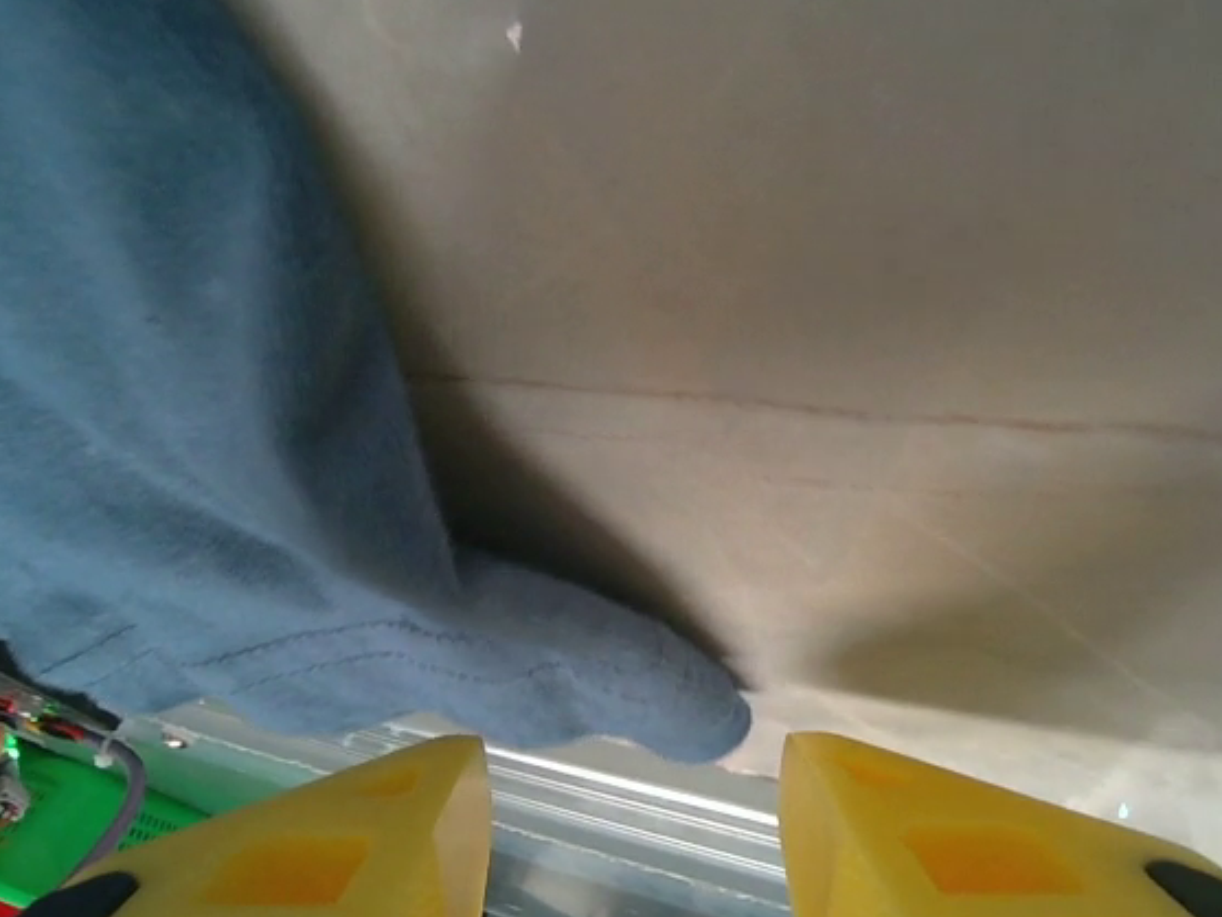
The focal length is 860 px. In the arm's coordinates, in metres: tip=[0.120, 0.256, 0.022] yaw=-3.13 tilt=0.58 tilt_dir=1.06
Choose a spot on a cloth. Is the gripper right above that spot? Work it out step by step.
Cloth: at (180, 505)
Going straight down, the gripper lands at: (648, 723)
Offset right in the picture ≈ -0.045 m
Offset up in the picture ≈ 0.029 m
Picture right, in the arm's axes = (cos(yaw), sin(yaw)) = (cos(-3.13), sin(-3.13)) = (-1.000, -0.012)
Picture up, in the arm's axes = (-sin(yaw), cos(yaw)) = (0.012, -1.000)
Move = offset right × picture right + offset up × picture up = -0.045 × (-1.000, -0.012) + 0.029 × (0.012, -1.000) = (0.045, -0.028) m
Target = tip + move = (0.120, 0.256) + (0.045, -0.028) = (0.165, 0.228) m
Distance to move = √(0.045² + (-0.028)²) = 0.053 m
Lined up (within 0.02 m)? 0.053 ≥ 0.02, so no
